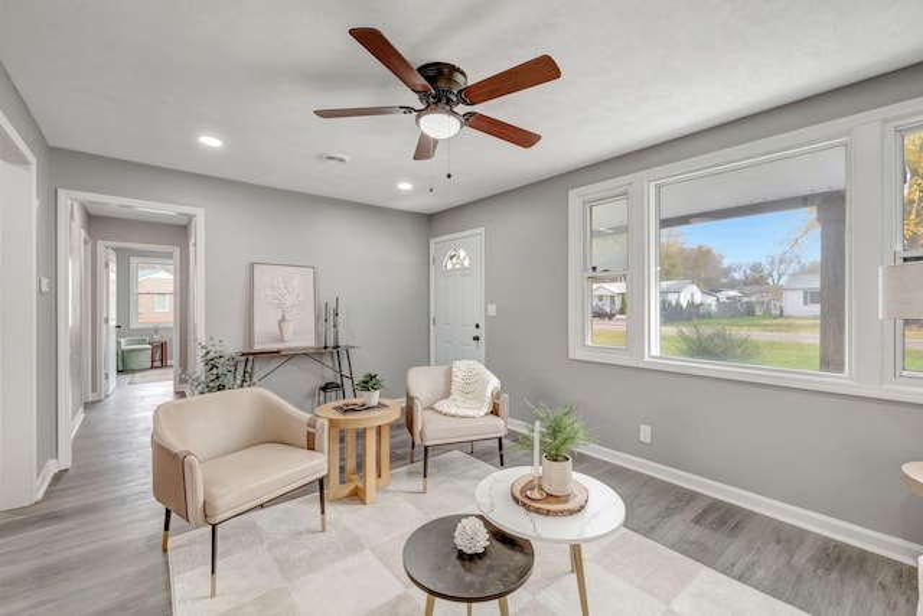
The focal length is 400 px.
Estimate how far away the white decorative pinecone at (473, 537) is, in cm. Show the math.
Edges: (471, 515), (471, 555)
Real span ~ 14.3 cm
Apparent span = 555 - 515 = 40 px
Depth = focal length * real span / apparent span = 400 * 14.3 / 40 = 143.0 cm
